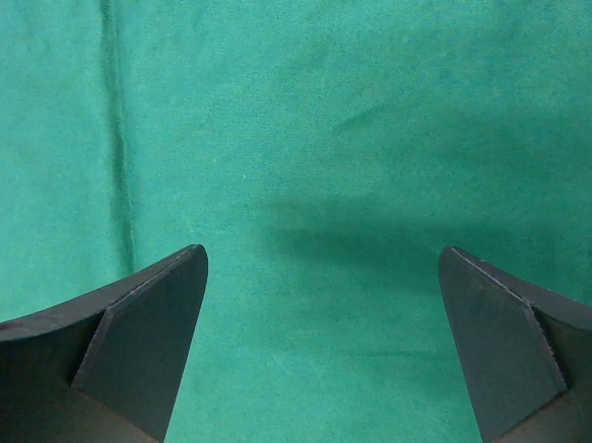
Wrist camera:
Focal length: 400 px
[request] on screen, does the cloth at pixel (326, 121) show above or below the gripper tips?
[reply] The cloth at pixel (326, 121) appears above the gripper tips in the picture.
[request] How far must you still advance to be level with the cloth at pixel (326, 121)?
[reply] Around 6.1 cm forward.
